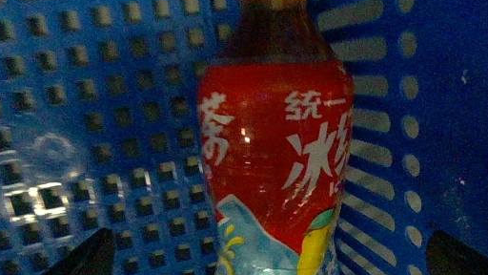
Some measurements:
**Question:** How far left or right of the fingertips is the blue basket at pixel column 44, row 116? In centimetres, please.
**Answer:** Left 9.3 cm.

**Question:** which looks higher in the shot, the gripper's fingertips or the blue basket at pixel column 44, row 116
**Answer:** The blue basket at pixel column 44, row 116.

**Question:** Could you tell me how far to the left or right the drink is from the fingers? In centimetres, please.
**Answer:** Right 0.6 cm.

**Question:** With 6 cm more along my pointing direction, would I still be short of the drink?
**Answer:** No.

